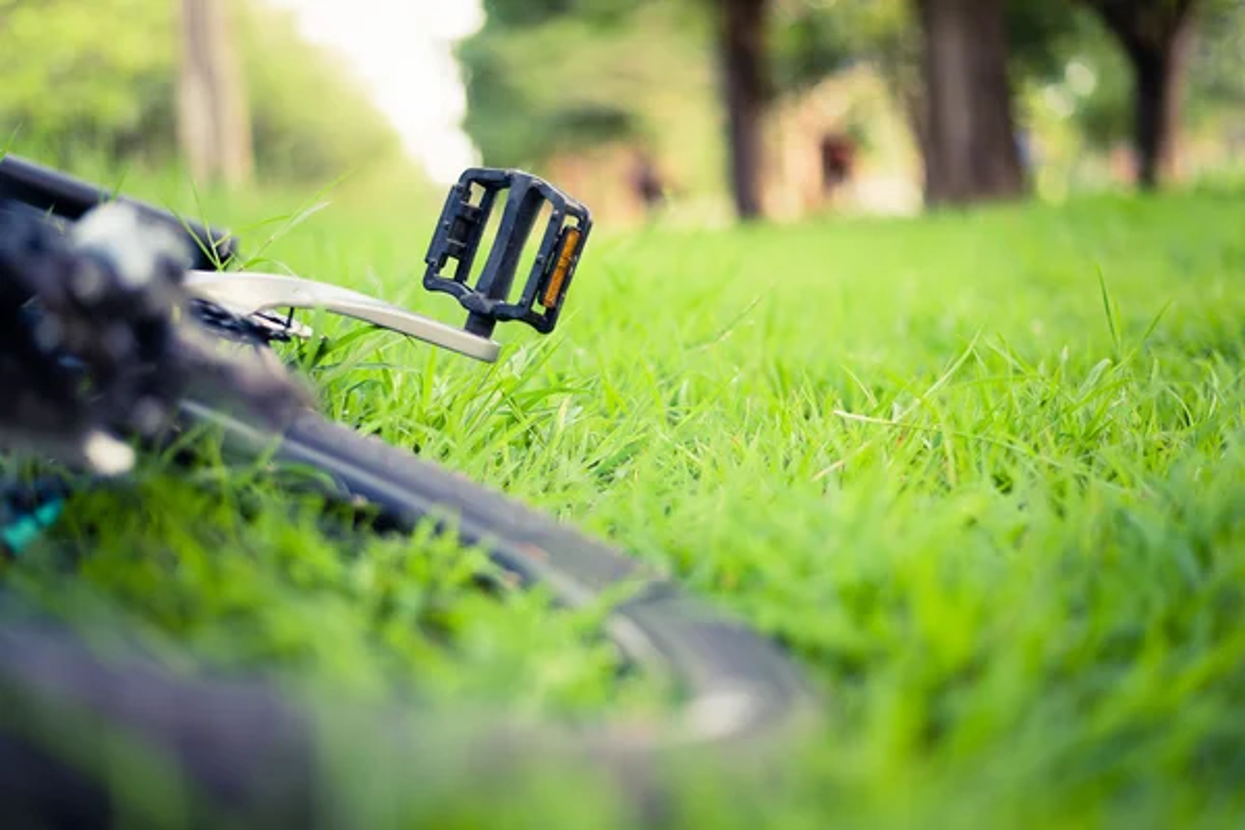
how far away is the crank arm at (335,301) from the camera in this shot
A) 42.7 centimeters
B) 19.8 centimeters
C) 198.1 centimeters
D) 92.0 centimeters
D
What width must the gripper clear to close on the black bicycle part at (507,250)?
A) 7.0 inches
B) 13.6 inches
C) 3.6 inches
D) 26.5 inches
C
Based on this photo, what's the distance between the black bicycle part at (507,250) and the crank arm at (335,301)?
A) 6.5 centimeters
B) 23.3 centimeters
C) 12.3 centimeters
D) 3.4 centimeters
C
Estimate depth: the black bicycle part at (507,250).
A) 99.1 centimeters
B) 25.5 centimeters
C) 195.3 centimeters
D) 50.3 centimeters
A
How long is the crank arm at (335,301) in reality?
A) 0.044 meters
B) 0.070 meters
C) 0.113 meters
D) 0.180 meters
D
